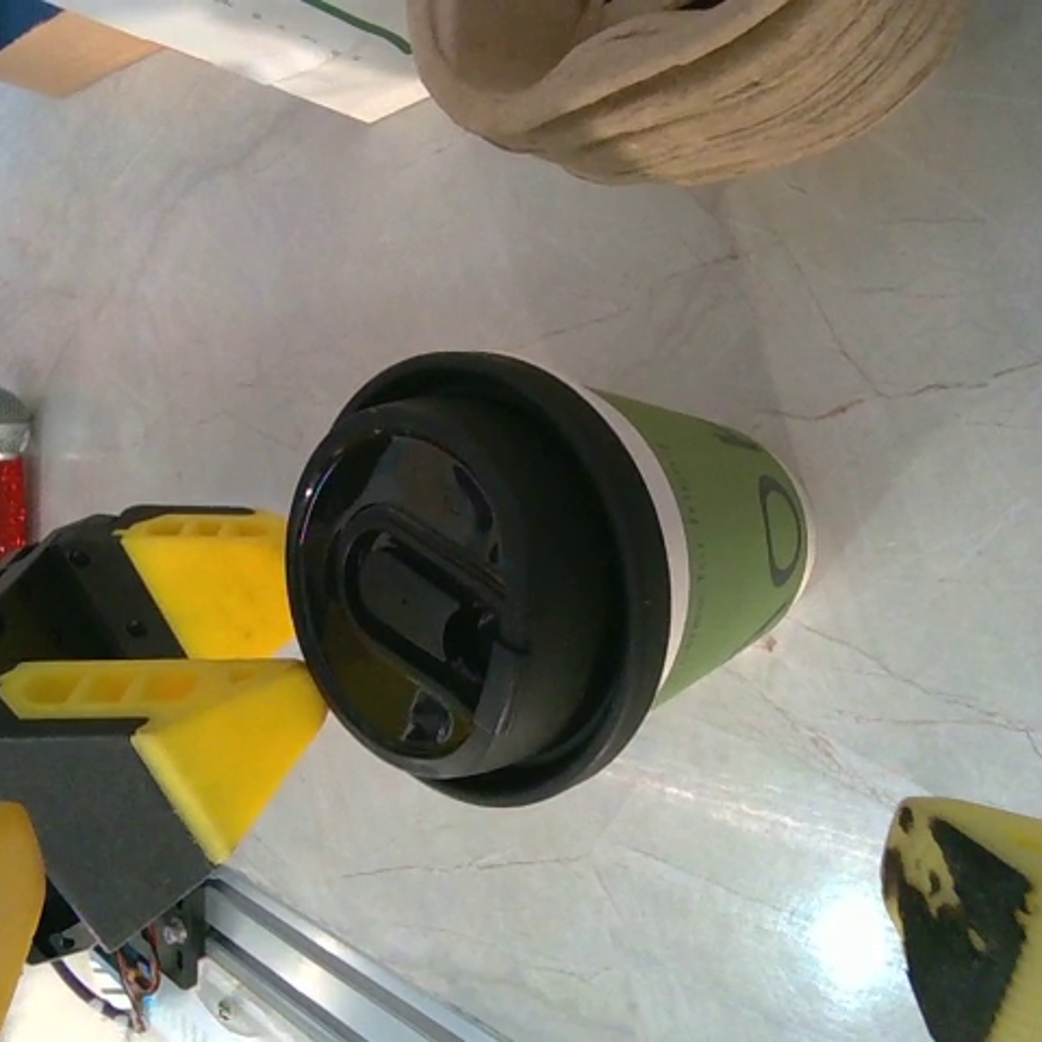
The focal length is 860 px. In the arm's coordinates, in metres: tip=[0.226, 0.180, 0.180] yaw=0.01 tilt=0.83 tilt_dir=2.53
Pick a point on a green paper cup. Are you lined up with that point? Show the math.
Green paper cup: pixel (530, 552)
Where the gripper would land if lowered straight down: (894, 647)
Gap right in the image ≈ -0.020 m
Gap up in the image ≈ 0.029 m
Image right, in the arm's axes = (cos(yaw), sin(yaw)) = (cos(0.01), sin(0.01)) = (1.000, 0.010)
Image up, in the arm's axes = (-sin(yaw), cos(yaw)) = (-0.010, 1.000)
Move = gap right × image right + gap up × image up = -0.020 × (1.000, 0.010) + 0.029 × (-0.010, 1.000) = (-0.020, 0.029) m
Goal = tip + move = (0.226, 0.180) + (-0.020, 0.029) = (0.206, 0.209) m
Distance to move = √((-0.020)² + 0.029²) = 0.035 m
Lined up (within 0.02 m)? 0.035 ≥ 0.02, so no
